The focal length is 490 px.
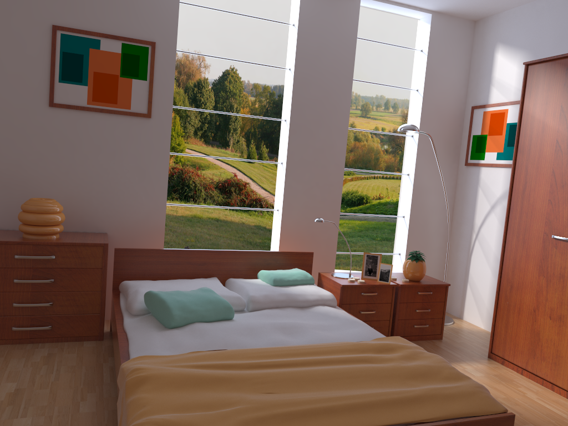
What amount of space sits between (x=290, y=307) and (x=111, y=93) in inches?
73.3

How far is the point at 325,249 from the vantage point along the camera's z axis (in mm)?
4034

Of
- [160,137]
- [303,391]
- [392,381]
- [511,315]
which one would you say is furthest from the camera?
[160,137]

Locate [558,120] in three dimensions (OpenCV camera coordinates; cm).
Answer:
(165, -56, 296)

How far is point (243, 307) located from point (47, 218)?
4.26 ft

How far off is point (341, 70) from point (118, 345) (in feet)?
8.77

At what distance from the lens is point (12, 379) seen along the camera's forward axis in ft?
8.12

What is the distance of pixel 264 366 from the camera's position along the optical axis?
6.80 ft

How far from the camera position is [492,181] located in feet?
13.2

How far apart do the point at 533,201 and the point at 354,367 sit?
69.3 inches

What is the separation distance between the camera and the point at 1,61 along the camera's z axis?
3076 mm

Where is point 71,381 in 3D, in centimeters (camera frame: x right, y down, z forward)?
(-108, 86, 251)

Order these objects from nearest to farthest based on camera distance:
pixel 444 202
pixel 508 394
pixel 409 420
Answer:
1. pixel 409 420
2. pixel 508 394
3. pixel 444 202

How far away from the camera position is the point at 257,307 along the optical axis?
2960 millimetres

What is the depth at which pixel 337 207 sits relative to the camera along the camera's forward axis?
13.2 feet

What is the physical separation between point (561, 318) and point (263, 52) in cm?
425

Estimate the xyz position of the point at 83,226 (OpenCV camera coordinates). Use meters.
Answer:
(-1.37, 0.09, 3.36)

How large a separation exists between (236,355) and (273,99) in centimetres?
420

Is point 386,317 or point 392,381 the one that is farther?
point 386,317

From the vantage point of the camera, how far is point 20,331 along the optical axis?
292cm

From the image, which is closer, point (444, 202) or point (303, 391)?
point (303, 391)

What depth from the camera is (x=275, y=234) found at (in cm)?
397

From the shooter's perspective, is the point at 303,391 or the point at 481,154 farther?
the point at 481,154
